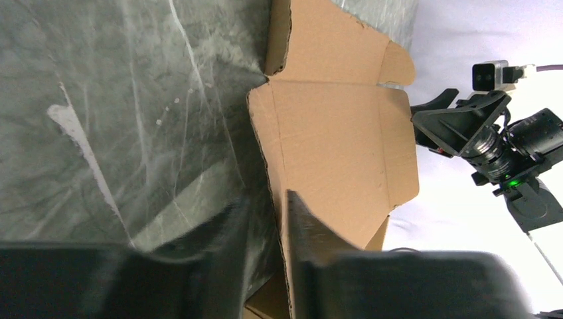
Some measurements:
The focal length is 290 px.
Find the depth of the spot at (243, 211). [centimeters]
Roughly 11.8 cm from the viewpoint.

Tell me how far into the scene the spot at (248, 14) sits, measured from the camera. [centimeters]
It's about 15.6 cm away.

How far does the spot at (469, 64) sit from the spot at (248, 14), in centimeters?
Around 58.5 cm, point to point.

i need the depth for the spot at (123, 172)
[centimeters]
It's 11.7 cm away.

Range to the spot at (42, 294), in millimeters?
Roughly 31 mm.

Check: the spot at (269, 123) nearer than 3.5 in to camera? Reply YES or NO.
NO

